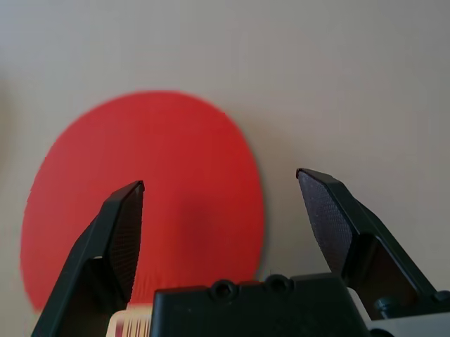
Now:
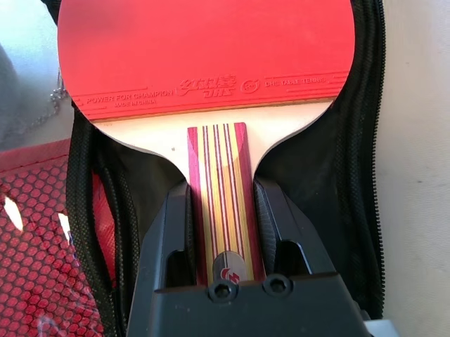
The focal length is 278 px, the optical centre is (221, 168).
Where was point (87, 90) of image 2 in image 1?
out of view
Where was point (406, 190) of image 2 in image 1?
out of view
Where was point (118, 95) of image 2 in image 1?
out of view
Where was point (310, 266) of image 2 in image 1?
on the gripper
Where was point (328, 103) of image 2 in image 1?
out of view
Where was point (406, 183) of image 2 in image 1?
out of view
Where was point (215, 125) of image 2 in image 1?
out of view
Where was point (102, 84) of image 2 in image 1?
out of view
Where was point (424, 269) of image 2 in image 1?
out of view
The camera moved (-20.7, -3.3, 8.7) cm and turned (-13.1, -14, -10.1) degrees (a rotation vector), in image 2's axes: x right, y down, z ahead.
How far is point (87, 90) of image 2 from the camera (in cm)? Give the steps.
Same point in image 1: out of view, so can't triangulate
Estimated depth ≈ 12.3 cm
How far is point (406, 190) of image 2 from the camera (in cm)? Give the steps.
Same point in image 1: out of view, so can't triangulate
Estimated depth ≈ 12.9 cm
